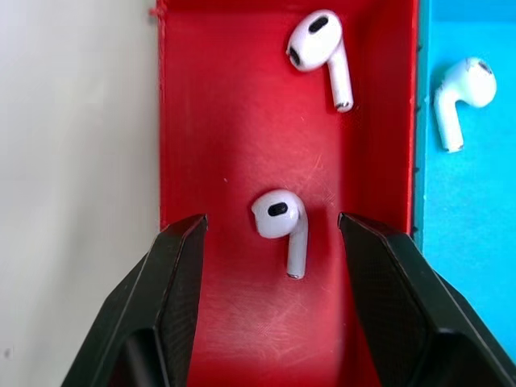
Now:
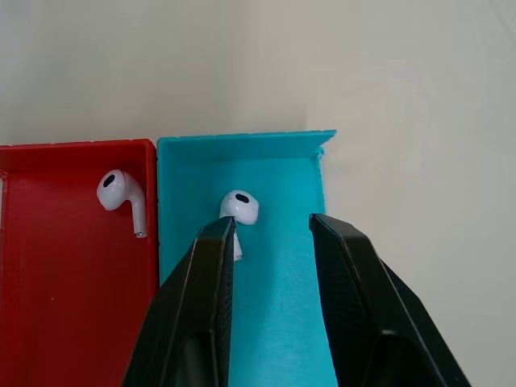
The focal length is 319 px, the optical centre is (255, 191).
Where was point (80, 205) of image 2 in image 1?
[226, 67]
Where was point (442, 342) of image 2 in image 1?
on the gripper
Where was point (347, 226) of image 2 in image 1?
on the gripper
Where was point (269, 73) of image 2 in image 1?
out of view
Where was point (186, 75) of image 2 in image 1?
out of view
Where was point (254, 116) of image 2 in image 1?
out of view
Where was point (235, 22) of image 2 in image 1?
out of view
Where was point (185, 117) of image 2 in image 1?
out of view
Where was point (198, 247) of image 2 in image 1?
on the gripper
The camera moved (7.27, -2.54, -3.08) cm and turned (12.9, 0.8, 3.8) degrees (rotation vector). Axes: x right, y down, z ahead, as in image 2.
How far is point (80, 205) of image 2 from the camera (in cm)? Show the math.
Match in image 1: (226, 67)
Lens distortion: small
With the camera's turn undone = (226, 67) rotated by (-12.9, -0.8, -3.8) degrees = (218, 146)
Shift in x = 218 - 80 = 138 px
Pixels from centre = 218 - 255 = -37 px
Depth = (focal length * move right - pixels from centre * move ahead) / shift = (319 * 7.27 - (-37) * (-3.08)) / 138 = (2319.13 - 113.96) / 138 = 2205.17 / 138 = 16.0 cm
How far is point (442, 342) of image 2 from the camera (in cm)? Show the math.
Match in image 1: it moves with the camera, so can't triangulate
Depth by eye: about 5.7 cm
